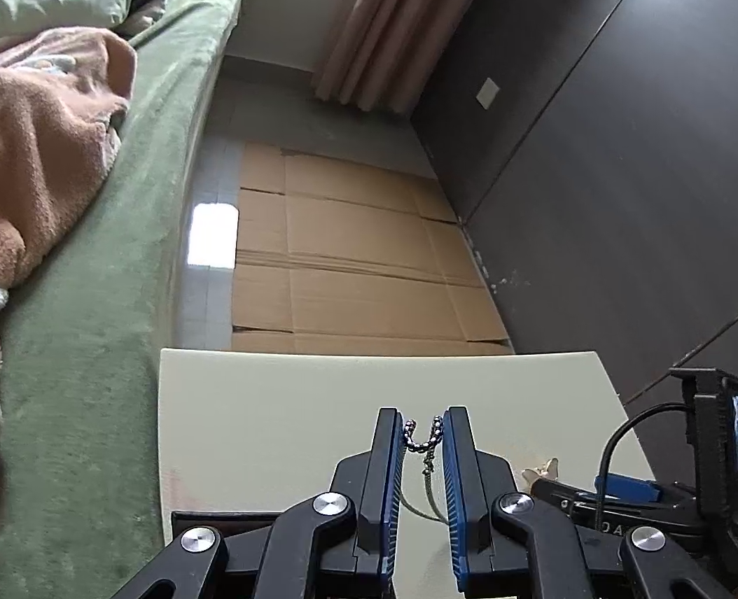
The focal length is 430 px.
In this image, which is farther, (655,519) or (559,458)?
(559,458)

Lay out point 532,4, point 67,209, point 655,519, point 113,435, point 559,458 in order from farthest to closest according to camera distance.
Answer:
point 532,4, point 559,458, point 67,209, point 113,435, point 655,519

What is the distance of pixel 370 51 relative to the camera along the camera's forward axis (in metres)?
1.350

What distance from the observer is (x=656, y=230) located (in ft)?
2.311

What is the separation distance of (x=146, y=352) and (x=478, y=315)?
945mm

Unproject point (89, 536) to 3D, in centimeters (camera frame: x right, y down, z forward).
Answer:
(-16.6, 13.2, 18.2)

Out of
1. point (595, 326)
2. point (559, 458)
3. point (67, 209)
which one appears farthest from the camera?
point (595, 326)

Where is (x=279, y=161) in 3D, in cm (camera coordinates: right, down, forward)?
(-27.8, -41.6, 124.2)

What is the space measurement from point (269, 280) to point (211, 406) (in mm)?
700

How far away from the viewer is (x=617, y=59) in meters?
0.780

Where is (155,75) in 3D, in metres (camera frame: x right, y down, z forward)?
(-0.311, -0.314, 0.497)

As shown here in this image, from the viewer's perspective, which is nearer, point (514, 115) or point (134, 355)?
point (134, 355)

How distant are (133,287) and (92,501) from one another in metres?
0.165

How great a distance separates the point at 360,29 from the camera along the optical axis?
4.193ft

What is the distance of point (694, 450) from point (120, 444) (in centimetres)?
33.3

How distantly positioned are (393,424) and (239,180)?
1138 millimetres

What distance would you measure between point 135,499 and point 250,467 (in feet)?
0.258

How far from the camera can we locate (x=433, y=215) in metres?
1.336

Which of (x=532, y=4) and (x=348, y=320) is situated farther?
(x=532, y=4)

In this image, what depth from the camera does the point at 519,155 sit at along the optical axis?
3.622 feet

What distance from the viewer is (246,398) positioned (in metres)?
0.281

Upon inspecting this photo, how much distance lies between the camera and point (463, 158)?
4.465 ft

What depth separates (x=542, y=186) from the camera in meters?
1.015
